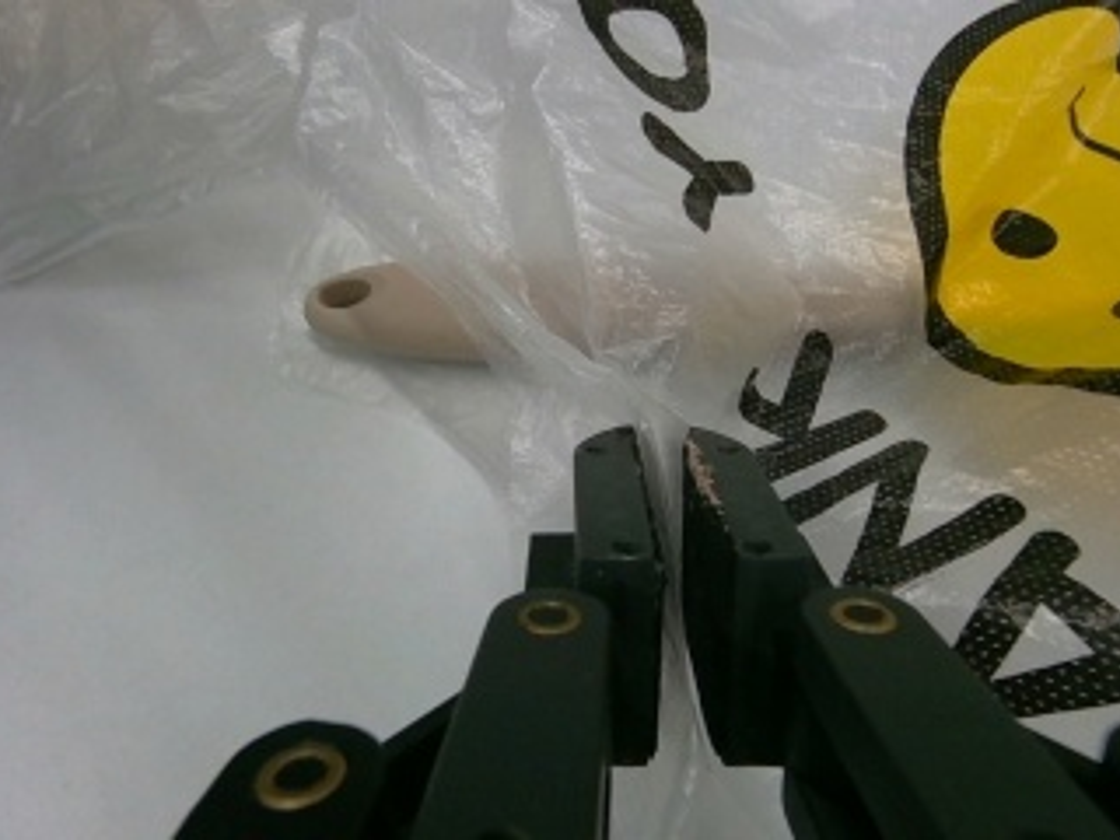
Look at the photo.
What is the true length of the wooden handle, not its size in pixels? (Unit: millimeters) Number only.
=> 33
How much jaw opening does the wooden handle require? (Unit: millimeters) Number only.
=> 20
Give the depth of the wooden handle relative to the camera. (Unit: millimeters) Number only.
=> 163
